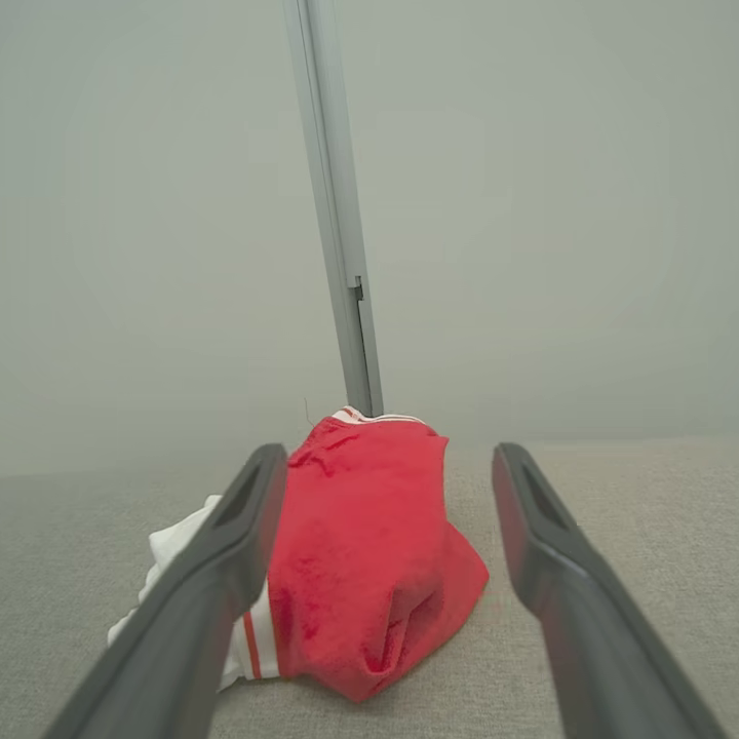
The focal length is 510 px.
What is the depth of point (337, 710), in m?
0.223
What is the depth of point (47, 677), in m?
0.260
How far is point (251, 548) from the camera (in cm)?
8.0
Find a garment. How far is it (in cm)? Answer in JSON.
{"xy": [377, 578], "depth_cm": 21.6}
